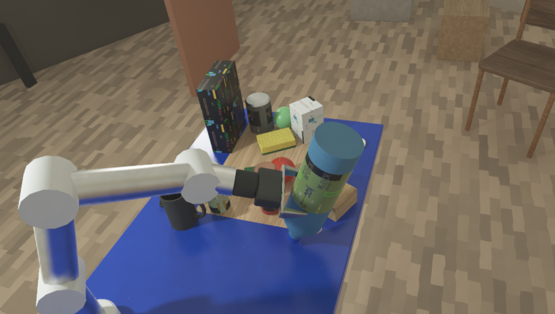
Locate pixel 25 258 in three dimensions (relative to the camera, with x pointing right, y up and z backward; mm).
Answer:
(-1332, -539, -2150)

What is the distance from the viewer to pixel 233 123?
3.863 ft

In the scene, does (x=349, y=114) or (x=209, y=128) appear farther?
(x=349, y=114)

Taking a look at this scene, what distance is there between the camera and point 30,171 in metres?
0.57

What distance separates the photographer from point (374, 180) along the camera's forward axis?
7.572 feet

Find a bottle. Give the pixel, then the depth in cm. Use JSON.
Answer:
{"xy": [322, 176], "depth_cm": 69.2}

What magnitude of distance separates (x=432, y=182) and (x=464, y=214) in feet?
0.85

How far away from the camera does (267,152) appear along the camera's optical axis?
1.15 metres

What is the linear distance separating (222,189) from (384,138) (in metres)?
2.00

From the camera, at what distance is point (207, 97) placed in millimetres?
1061

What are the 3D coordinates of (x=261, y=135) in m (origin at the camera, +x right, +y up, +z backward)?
(-0.047, 0.064, -1.182)

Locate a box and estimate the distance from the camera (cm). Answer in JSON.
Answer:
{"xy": [222, 106], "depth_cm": 108.0}

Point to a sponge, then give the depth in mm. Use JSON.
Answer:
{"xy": [275, 141], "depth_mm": 1151}

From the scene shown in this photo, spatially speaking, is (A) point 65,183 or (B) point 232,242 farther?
(B) point 232,242

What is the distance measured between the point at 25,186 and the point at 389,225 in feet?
5.86

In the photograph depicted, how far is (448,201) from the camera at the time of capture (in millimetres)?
2133

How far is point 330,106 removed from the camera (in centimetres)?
292.1

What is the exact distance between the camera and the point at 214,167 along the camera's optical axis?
75.2 cm

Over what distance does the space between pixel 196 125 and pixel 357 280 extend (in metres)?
1.63

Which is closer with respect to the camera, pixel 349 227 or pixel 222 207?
pixel 349 227
